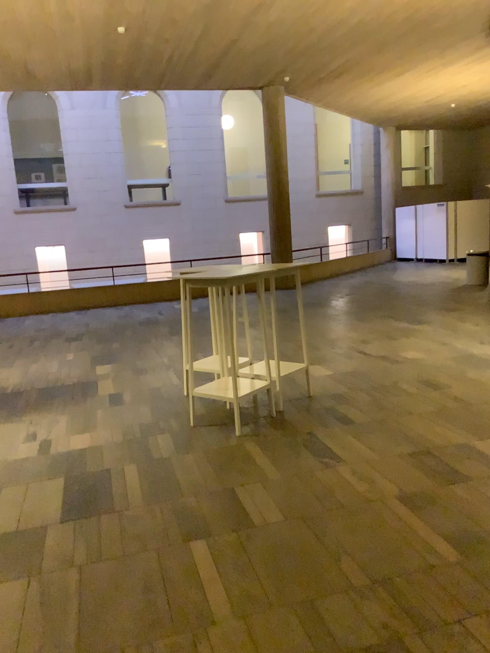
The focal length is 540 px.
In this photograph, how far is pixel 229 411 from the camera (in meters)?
4.38

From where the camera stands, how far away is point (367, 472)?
3.23 m

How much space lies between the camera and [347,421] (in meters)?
4.08

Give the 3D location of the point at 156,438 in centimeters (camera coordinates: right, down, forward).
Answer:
(-65, 88, 401)

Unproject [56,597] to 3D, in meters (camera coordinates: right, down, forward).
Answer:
(-0.79, 1.17, 2.28)

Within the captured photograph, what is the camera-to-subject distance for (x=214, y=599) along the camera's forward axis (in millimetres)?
2195

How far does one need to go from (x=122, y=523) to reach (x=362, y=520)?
1.24 meters

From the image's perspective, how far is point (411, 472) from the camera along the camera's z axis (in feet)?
10.5

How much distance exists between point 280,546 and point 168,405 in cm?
235

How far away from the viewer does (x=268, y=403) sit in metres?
4.47

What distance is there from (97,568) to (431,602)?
1440mm

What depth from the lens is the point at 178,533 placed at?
2.71 meters

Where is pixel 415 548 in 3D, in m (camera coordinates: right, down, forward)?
(0.78, 1.03, 2.44)

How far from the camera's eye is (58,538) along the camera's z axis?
274 centimetres

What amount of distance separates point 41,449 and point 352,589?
263 cm

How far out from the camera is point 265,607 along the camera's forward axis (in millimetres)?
2127

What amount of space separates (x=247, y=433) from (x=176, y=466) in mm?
676
